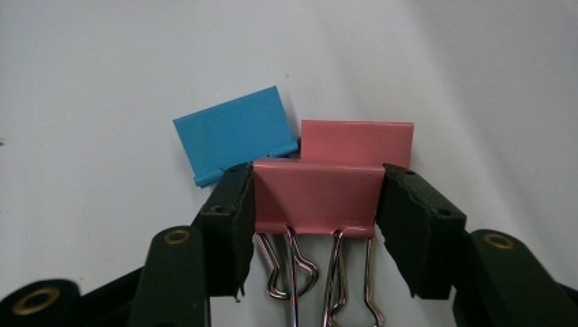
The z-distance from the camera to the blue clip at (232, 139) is 4.3 inches.
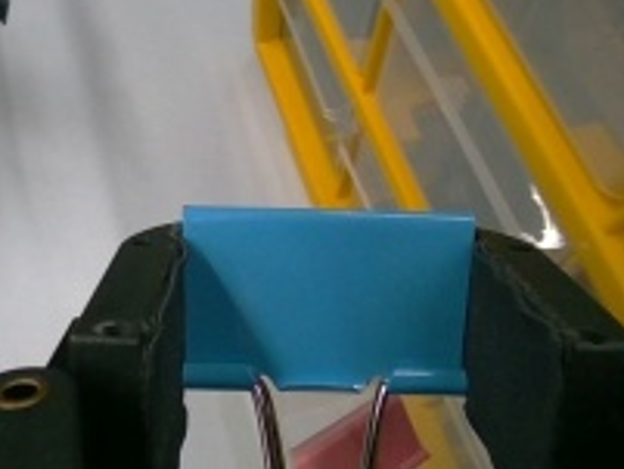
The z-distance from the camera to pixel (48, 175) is 15.9 inches.
